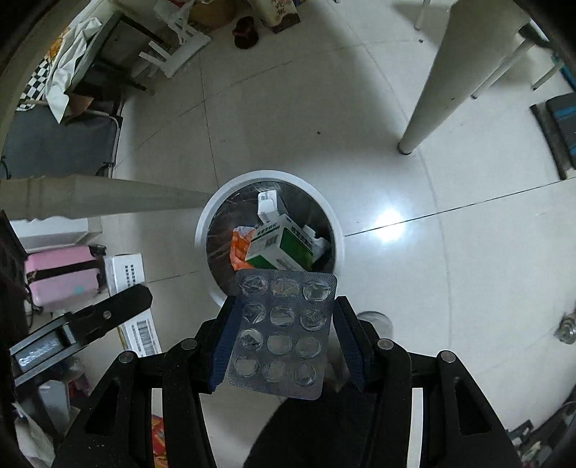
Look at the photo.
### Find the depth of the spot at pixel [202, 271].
0.35 m

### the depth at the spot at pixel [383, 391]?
0.05 m

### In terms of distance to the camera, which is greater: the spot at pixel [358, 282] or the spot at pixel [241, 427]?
the spot at pixel [241, 427]

